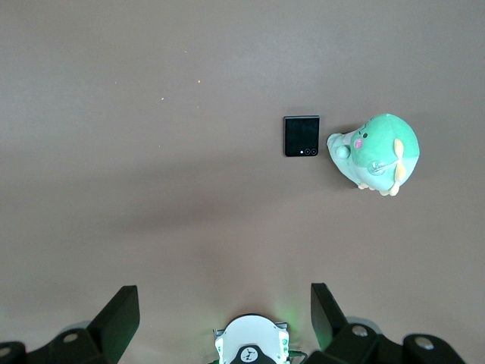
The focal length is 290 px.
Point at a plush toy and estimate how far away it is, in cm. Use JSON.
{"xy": [376, 155], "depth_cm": 45.2}
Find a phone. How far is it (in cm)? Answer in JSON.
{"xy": [301, 129], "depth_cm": 60.1}
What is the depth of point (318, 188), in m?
0.643
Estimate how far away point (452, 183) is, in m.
0.637
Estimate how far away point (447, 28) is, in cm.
55.7
